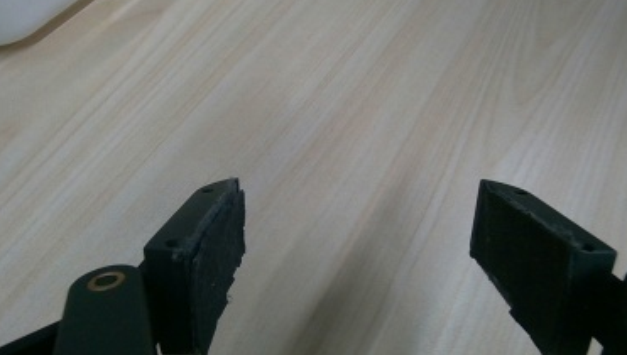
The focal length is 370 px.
Camera-to-spot at pixel (191, 300) range? Answer: About 6.5cm from the camera.
Report the depth value at the white tray seen at (21, 5). Answer: It's roughly 15.8cm from the lens.
Which of these is closer to the viewer: the spot at pixel (474, 76) or the spot at pixel (9, 271)? Answer: It's the spot at pixel (9, 271).
Who's farther from the camera here, the spot at pixel (617, 14) or the spot at pixel (245, 178)? Answer: The spot at pixel (617, 14) is further away.
What's the z-distance of the spot at pixel (605, 163) from the camera? Answer: 16.1cm, roughly.
Estimate the true distance between the spot at pixel (474, 76) and the white tray seen at (21, 5). Answer: I get 20.2cm.
